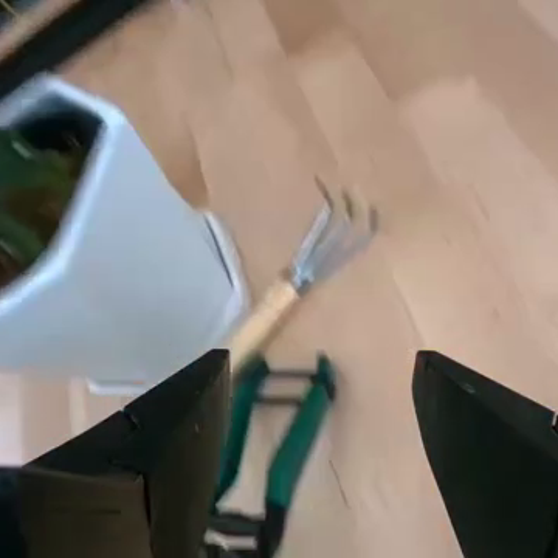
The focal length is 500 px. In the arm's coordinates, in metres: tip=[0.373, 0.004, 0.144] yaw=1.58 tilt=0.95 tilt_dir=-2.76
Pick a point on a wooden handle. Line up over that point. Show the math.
Wooden handle: at (278, 301)
Where the gripper would land: (448, 472)
Offset right in the picture ≈ -0.077 m
Offset up in the picture ≈ 0.098 m
Picture right, in the arm's axes = (cos(yaw), sin(yaw)) = (cos(1.58), sin(1.58)) = (-0.009, 1.000)
Picture up, in the arm's axes = (-sin(yaw), cos(yaw)) = (-1.000, -0.009)
Move = offset right × picture right + offset up × picture up = -0.077 × (-0.009, 1.000) + 0.098 × (-1.000, -0.009) = (-0.097, -0.078) m
Goal = tip + move = (0.373, 0.004) + (-0.097, -0.078) = (0.276, -0.074) m
Length of the move = √((-0.097)² + (-0.078)²) = 0.124 m
Lined up to begin with (within 0.02 m)? 0.124 ≥ 0.02, so no
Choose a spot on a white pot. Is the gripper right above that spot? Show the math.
White pot: at (126, 301)
Where the gripper would land: (448, 472)
Offset right in the picture ≈ -0.110 m
Offset up in the picture ≈ 0.066 m
Picture right, in the arm's axes = (cos(yaw), sin(yaw)) = (cos(1.58), sin(1.58)) = (-0.009, 1.000)
Picture up, in the arm's axes = (-sin(yaw), cos(yaw)) = (-1.000, -0.009)
Move = offset right × picture right + offset up × picture up = -0.110 × (-0.009, 1.000) + 0.066 × (-1.000, -0.009) = (-0.065, -0.111) m
Goal = tip + move = (0.373, 0.004) + (-0.065, -0.111) = (0.308, -0.107) m
Length of the move = √((-0.065)² + (-0.111)²) = 0.129 m
Lined up (within 0.02 m)? 0.129 ≥ 0.02, so no
